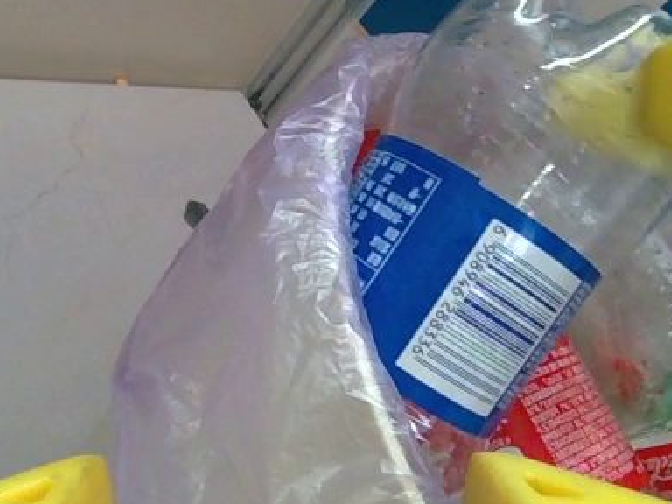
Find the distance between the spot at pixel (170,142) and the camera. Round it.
62 cm.
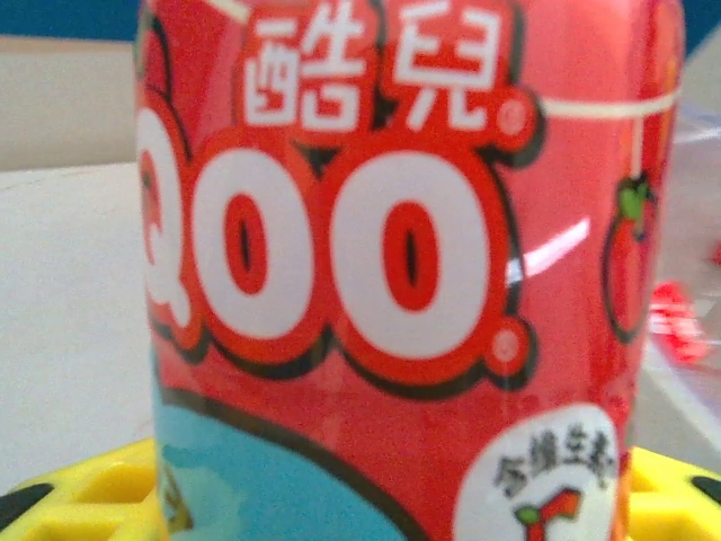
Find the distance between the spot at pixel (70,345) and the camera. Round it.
37 cm.
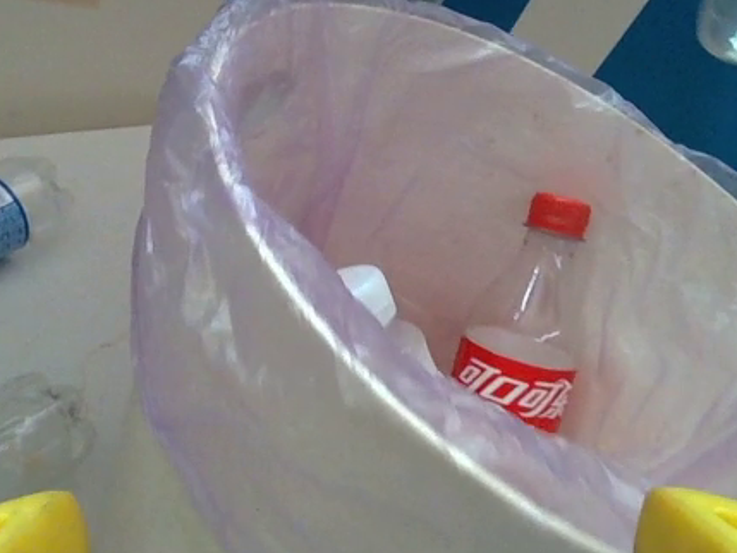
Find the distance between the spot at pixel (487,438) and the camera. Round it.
13 cm.
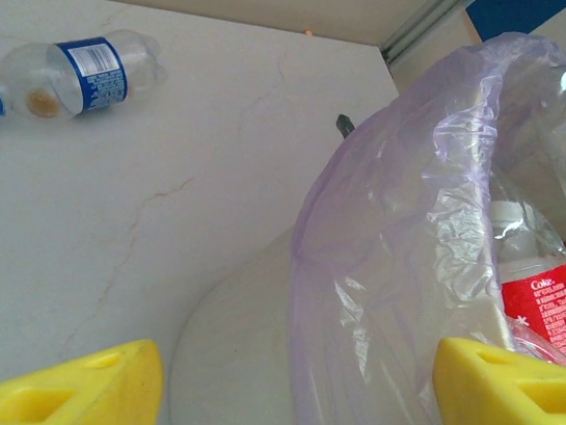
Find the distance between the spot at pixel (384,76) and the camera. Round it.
68 cm.
